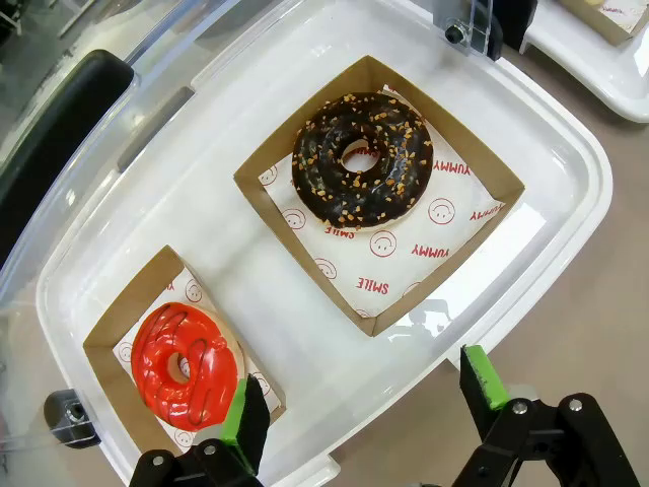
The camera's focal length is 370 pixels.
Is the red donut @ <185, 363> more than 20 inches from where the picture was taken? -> No.
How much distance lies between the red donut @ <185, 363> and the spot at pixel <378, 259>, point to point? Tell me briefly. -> Looks like 6.1 inches.
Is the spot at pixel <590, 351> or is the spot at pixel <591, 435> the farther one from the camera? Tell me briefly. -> That would be the spot at pixel <590, 351>.
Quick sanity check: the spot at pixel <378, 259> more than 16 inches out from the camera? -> No.
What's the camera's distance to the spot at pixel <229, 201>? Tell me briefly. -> Somewhere near 10.7 inches.
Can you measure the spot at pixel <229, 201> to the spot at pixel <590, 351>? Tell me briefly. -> They're about 11.3 inches apart.
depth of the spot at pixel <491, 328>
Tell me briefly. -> Close to 7.9 inches.
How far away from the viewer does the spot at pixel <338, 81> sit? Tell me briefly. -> Roughly 9.3 inches from the viewpoint.
